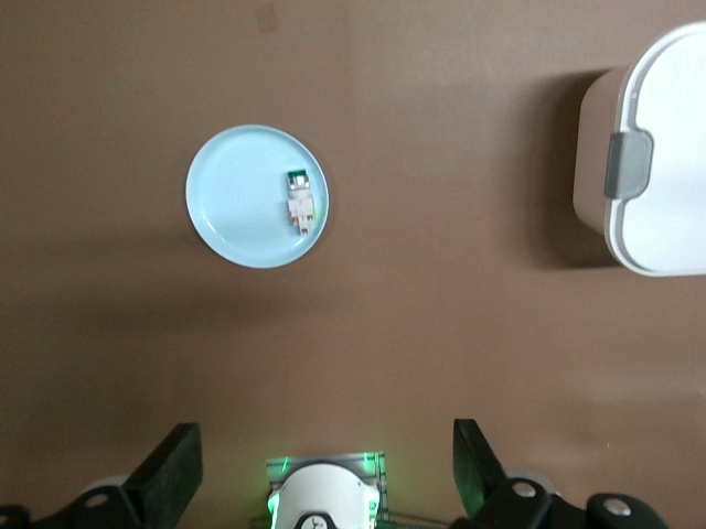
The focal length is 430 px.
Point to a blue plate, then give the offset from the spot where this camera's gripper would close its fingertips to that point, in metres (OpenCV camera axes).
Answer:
(237, 198), offset (-0.147, -0.155, 0.401)

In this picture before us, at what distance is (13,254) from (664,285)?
92.2cm

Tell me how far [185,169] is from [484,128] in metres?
0.39

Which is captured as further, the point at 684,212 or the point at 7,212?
the point at 7,212

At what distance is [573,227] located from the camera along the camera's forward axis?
58.2cm

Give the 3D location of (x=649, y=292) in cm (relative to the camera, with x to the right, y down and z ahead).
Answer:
(42.3, 3.4, 61.2)

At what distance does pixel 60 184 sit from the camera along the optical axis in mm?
561

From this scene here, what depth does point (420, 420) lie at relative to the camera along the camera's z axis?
2.228ft

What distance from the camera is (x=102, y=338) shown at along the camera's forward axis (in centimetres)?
63.2

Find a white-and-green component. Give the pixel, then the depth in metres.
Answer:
[299,203], 0.535 metres

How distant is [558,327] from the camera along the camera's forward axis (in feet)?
2.06

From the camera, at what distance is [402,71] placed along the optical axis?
520 mm

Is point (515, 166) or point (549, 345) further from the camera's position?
point (549, 345)

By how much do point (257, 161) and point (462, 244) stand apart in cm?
29.6

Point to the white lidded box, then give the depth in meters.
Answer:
(662, 165), 0.407 meters

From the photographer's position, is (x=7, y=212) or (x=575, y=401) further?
(x=575, y=401)

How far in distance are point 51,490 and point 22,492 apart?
47 mm

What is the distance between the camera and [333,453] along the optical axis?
0.70 m

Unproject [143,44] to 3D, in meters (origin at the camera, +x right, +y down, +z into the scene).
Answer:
(-0.256, -0.271, 0.510)

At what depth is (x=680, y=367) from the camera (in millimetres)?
650
